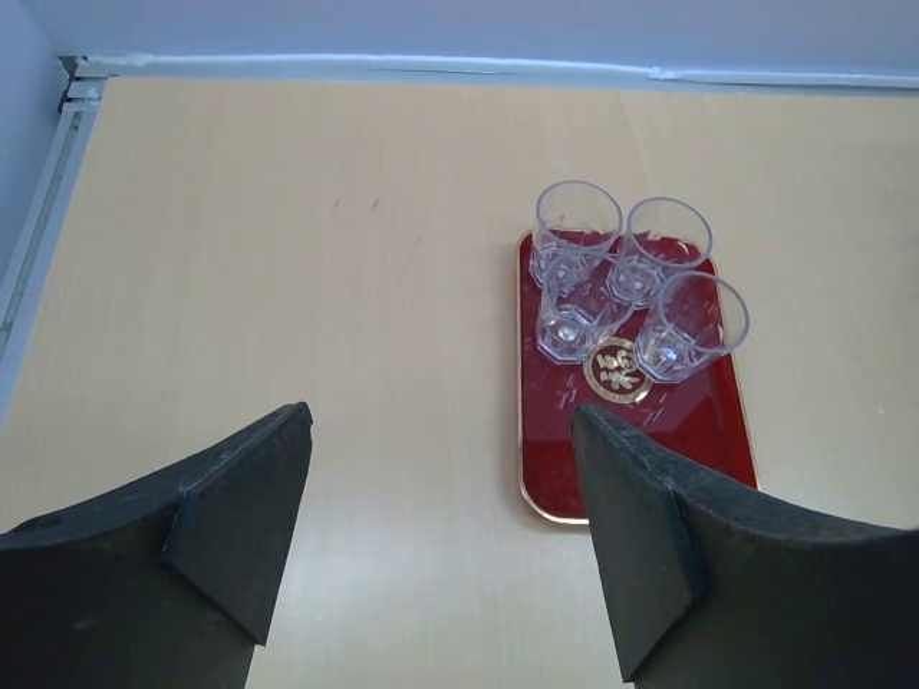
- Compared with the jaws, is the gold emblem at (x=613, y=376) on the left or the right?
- Right.
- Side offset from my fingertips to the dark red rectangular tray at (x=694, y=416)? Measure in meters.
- 0.175 meters to the right.
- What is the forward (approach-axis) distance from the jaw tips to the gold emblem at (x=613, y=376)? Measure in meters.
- Around 0.168 meters.
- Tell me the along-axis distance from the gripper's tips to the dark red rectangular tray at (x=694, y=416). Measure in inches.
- Around 5.5 inches.
